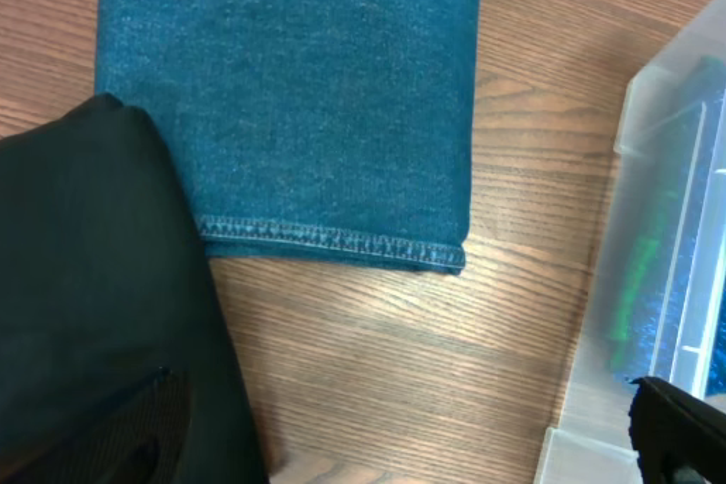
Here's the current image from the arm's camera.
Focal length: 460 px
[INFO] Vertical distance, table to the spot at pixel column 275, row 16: 2 in
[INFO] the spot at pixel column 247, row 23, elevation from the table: 2 in
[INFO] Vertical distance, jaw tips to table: 8 in
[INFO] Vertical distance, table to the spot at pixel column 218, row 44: 2 in
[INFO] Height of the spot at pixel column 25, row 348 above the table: 2 in
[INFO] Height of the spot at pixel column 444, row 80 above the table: 2 in
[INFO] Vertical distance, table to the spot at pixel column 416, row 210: 2 in
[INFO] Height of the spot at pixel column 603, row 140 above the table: 0 in
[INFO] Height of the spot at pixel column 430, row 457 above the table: 0 in
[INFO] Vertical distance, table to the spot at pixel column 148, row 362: 2 in
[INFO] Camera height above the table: 12 in
